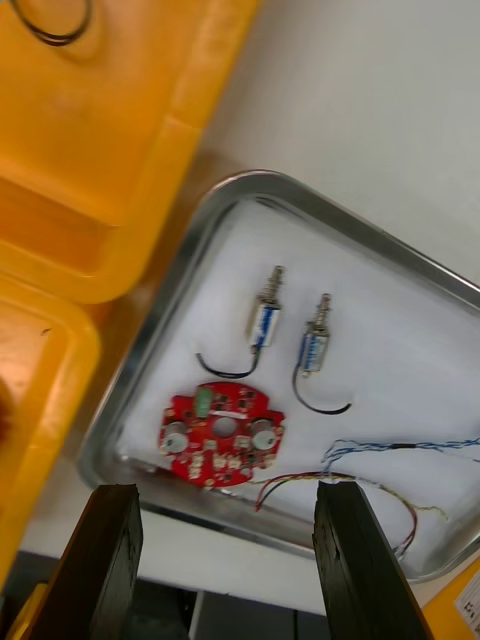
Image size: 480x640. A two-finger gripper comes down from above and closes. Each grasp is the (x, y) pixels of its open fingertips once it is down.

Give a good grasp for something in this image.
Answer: [[231, 321], [285, 332]]

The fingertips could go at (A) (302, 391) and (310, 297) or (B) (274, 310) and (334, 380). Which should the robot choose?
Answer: A

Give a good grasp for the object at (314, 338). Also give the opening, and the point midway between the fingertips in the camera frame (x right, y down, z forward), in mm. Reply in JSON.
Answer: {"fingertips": [[308, 384], [316, 306]], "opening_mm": 61, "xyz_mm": [56, 25, 271]}

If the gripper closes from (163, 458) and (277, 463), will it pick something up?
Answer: Yes

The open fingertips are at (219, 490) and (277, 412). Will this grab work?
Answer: Yes

